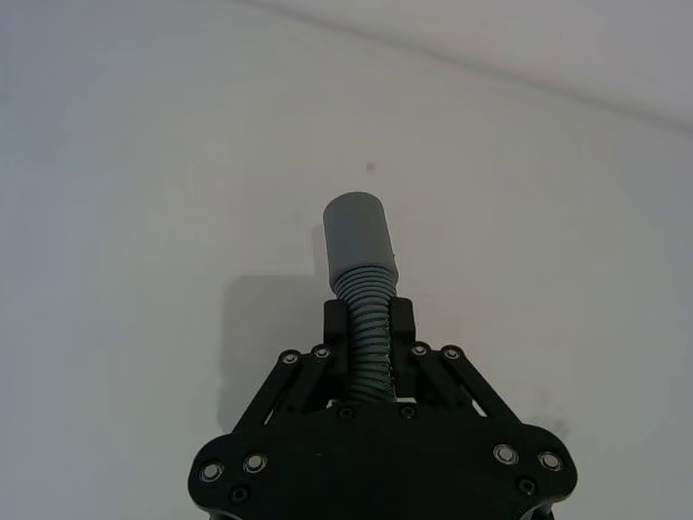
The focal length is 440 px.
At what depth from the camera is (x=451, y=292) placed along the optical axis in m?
0.19

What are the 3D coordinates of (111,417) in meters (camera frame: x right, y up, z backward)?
(-0.082, -0.055, -0.151)

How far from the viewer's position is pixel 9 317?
0.590 feet

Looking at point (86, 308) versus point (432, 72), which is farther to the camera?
point (432, 72)

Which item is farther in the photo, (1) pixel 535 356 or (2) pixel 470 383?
(1) pixel 535 356

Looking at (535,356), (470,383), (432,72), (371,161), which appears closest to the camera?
(470,383)

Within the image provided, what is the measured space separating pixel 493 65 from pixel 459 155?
5.03 inches

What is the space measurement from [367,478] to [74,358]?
131 millimetres

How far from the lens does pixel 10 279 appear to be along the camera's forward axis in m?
0.19

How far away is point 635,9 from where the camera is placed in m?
0.27

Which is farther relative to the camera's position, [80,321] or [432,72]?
[432,72]

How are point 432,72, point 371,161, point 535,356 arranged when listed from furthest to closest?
point 432,72, point 371,161, point 535,356

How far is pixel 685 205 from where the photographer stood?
233mm

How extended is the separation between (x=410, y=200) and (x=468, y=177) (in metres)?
0.04

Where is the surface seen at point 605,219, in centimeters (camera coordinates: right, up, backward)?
(13.4, 2.1, -22.3)

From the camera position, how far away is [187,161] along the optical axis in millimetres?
250

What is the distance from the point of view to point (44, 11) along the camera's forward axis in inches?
13.83

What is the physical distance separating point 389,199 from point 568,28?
0.19 meters

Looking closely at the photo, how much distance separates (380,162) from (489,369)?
134 millimetres

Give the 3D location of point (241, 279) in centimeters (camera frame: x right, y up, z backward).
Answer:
(-4.6, -0.9, -19.4)

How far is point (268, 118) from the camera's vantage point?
0.28 metres

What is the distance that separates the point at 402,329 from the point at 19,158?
0.24 m

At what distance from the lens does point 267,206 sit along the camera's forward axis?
0.23m
